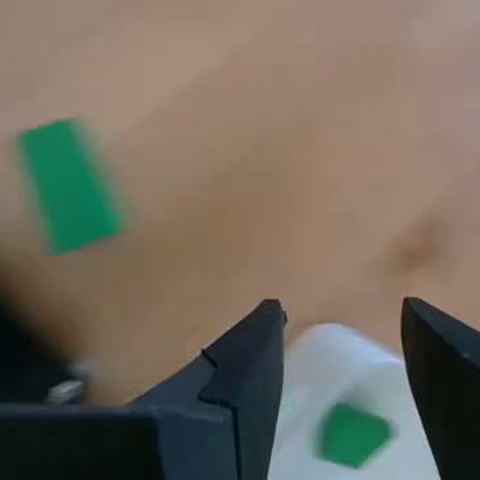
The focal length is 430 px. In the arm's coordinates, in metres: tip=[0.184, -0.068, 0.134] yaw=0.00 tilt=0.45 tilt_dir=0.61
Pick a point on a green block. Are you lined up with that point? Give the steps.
Green block: pixel (82, 219)
Where the gripper would land: (224, 257)
Offset right in the picture ≈ -0.070 m
Offset up in the picture ≈ 0.022 m
Picture right, in the arm's axes = (cos(yaw), sin(yaw)) = (cos(0.00), sin(0.00)) = (1.000, 0.000)
Picture up, in the arm's axes = (-sin(yaw), cos(yaw)) = (0.000, 1.000)
Move = offset right × picture right + offset up × picture up = -0.070 × (1.000, 0.000) + 0.022 × (0.000, 1.000) = (-0.070, 0.022) m
New position = tip + move = (0.184, -0.068) + (-0.070, 0.022) = (0.114, -0.046) m
Length of the move = √((-0.070)² + 0.022²) = 0.073 m
Lined up (within 0.02 m)? 0.073 ≥ 0.02, so no
